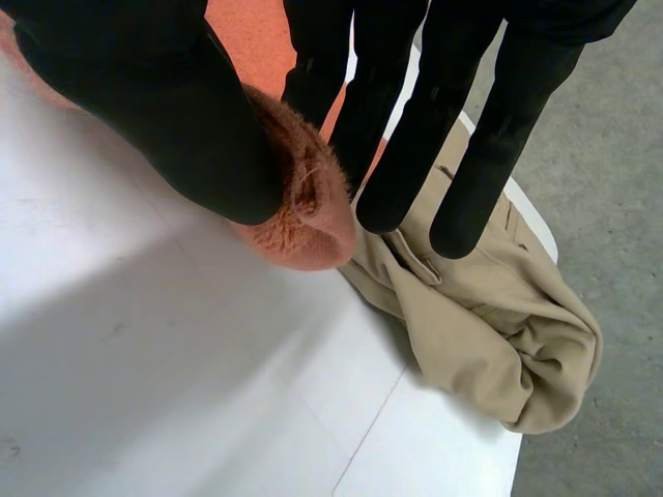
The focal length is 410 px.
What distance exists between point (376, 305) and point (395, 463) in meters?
0.10

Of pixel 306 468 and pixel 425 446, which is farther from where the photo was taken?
pixel 425 446

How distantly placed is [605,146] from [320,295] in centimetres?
51.7

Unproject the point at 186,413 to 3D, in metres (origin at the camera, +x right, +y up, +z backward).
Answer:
(-0.064, -0.077, -0.185)

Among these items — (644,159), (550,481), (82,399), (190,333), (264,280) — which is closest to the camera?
(82,399)

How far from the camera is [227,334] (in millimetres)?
216

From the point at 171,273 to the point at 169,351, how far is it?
4.0 centimetres

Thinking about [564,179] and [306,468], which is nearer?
[306,468]

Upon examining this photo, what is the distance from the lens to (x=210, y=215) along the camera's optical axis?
24.3 centimetres

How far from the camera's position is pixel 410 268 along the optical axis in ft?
0.85

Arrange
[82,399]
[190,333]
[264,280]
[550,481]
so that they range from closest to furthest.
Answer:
[82,399] → [190,333] → [264,280] → [550,481]

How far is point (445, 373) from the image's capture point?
10.48 inches

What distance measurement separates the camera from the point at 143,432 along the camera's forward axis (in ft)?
0.56

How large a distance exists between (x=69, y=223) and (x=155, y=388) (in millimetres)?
87

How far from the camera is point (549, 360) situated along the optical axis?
0.27m

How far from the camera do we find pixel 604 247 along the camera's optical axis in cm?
61.8

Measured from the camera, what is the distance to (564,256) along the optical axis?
655mm

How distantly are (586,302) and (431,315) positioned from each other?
0.55m

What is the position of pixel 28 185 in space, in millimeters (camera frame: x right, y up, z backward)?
(-138, 27, -186)

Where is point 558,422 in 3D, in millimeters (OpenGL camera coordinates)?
(150, -115, -262)

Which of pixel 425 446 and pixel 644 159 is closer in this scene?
pixel 425 446

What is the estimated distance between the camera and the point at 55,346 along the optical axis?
16.5cm
